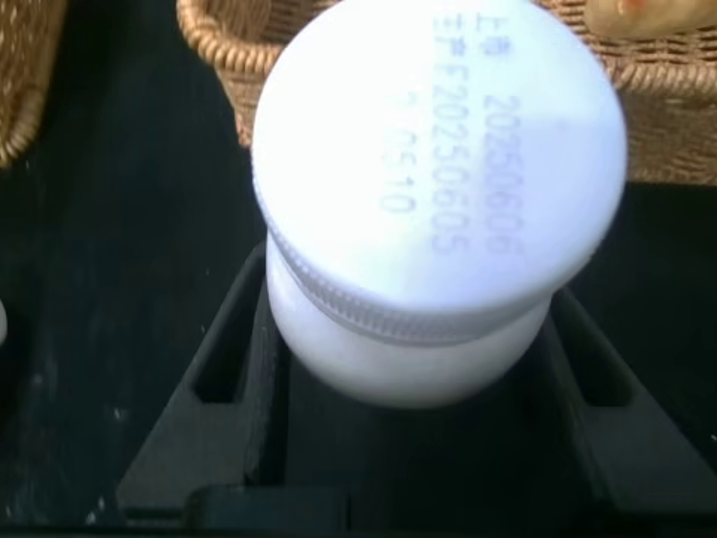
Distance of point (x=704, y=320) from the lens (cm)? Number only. 18.4
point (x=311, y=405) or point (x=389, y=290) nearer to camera point (x=389, y=290)
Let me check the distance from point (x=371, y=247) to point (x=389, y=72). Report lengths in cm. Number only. 2.5
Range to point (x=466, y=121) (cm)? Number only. 6.5
